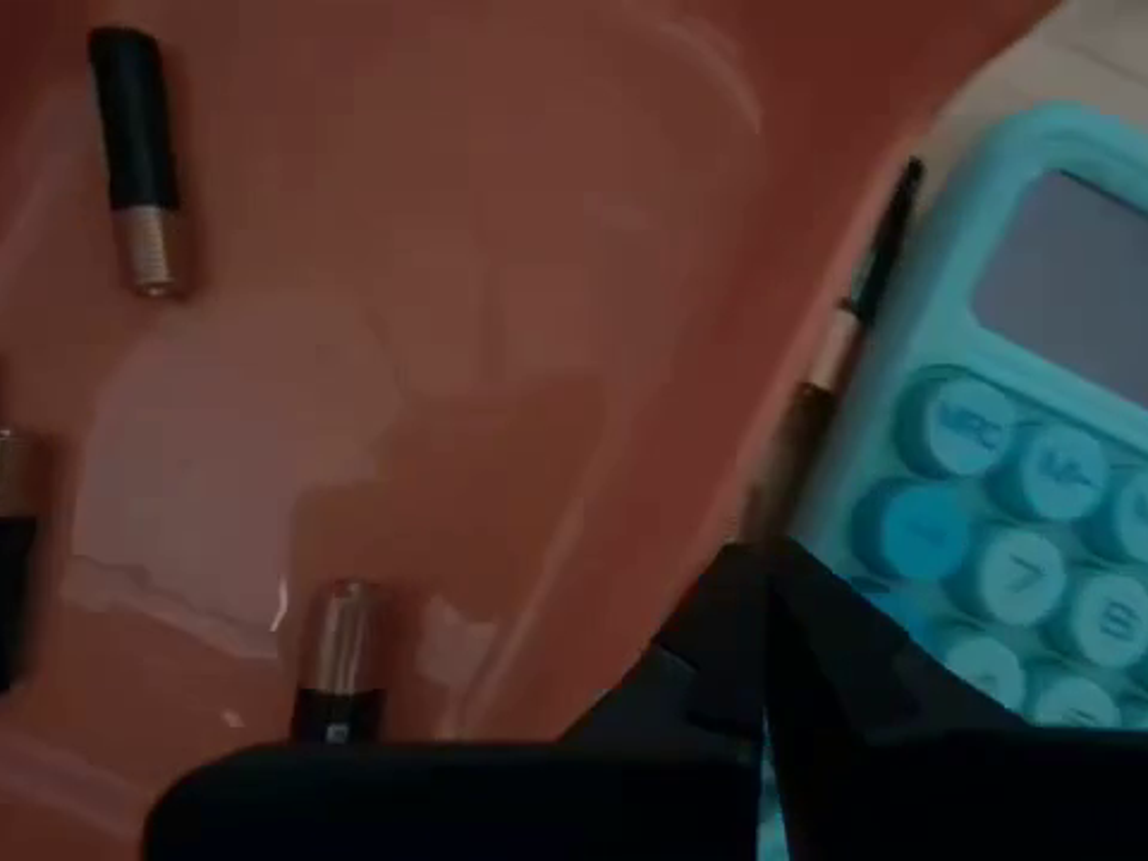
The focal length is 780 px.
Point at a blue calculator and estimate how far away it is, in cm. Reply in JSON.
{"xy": [1115, 486], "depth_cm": 13.5}
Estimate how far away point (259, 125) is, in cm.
13.7
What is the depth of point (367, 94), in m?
0.139
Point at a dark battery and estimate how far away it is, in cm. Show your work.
Location: (338, 704)
Endpoints: (302, 657), (380, 668)
Size in the image = √((380 - 302)² + (668 - 657)²) = 79 px
Real size ≈ 1.3 cm
Distance = focal length · real size / size in the image = 780 · 1.3 / 79 = 12.8 cm
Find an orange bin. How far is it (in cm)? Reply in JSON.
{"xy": [534, 199], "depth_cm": 14.3}
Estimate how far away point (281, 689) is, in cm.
13.8
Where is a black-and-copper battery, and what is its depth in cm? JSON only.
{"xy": [3, 458], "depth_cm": 12.7}
